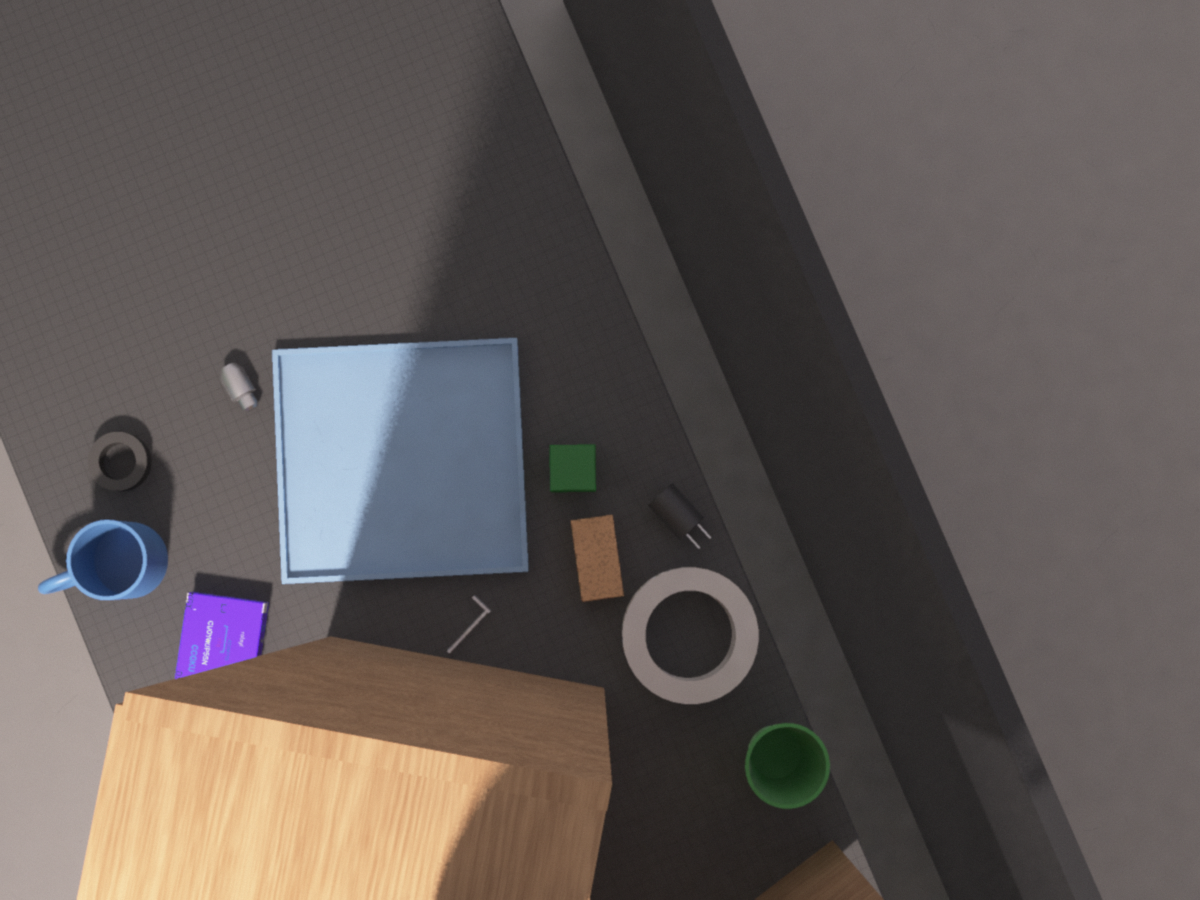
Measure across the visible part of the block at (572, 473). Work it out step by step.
Real size: about 3.9 cm
Opposite edges: (572, 445), (572, 491)
Size in pixels = 491 - 445 = 46 px
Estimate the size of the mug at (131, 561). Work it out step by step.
Real size: about 8.5 cm
Opposite edges: (67, 556), (167, 565)
Size in pixels = sqrt((167 - 67)^2 + (565 - 556)^2) = 100 px
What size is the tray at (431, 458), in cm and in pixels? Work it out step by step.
Real size: about 21.1 cm
Opposite edges: (277, 466), (522, 454)
Size in pixels = sqrt((522 - 277)^2 + (466 - 454)^2) = 245 px
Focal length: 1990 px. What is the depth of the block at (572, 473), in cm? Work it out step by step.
Distance = focal length * real size / size in pixels = 1990 * 3.9 / 46 = 168.7 cm
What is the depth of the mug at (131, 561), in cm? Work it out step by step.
Distance = focal length * real size / size in pixels = 1990 * 8.5 / 100 = 169.2 cm
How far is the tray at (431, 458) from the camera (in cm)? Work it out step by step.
Distance = focal length * real size / size in pixels = 1990 * 21.1 / 245 = 171.4 cm
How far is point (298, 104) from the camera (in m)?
1.74
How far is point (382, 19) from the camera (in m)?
1.75
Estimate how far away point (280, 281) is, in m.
1.73
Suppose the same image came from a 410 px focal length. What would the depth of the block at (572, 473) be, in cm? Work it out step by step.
Distance = focal length * real size / size in pixels = 410 * 3.9 / 46 = 34.8 cm
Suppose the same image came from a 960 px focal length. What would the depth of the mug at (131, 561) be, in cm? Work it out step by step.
Distance = focal length * real size / size in pixels = 960 * 8.5 / 100 = 81.6 cm
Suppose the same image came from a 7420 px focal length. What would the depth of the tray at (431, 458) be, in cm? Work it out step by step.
Distance = focal length * real size / size in pixels = 7420 * 21.1 / 245 = 639.0 cm
